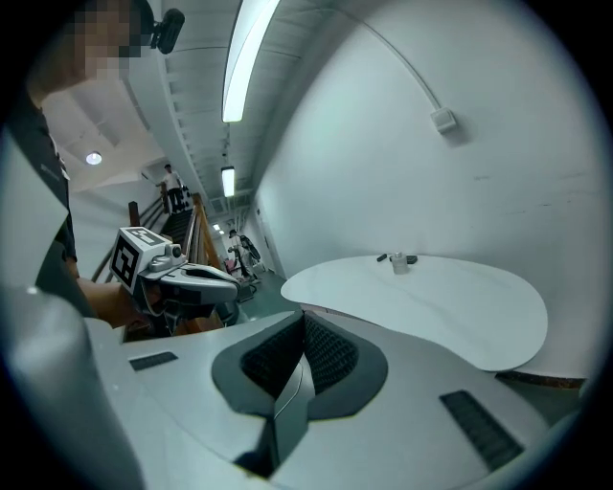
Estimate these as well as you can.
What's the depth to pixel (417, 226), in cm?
roughly 65.2cm

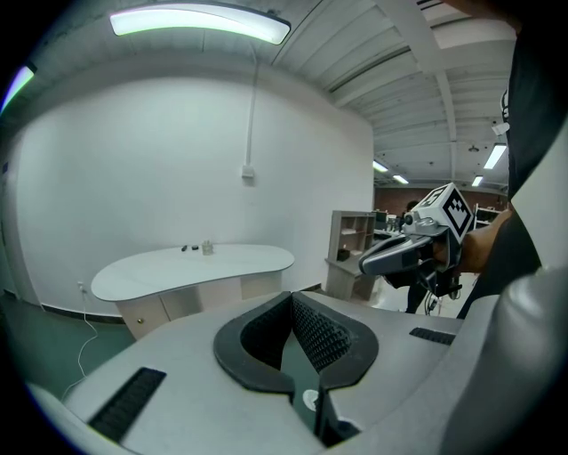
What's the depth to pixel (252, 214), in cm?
roughly 114.2cm

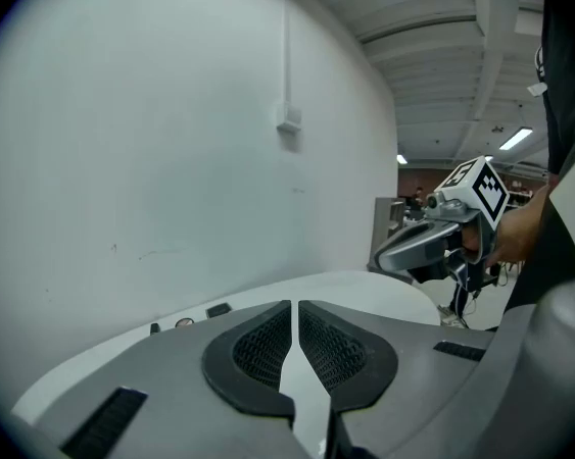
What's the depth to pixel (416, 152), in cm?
roughly 344.6cm

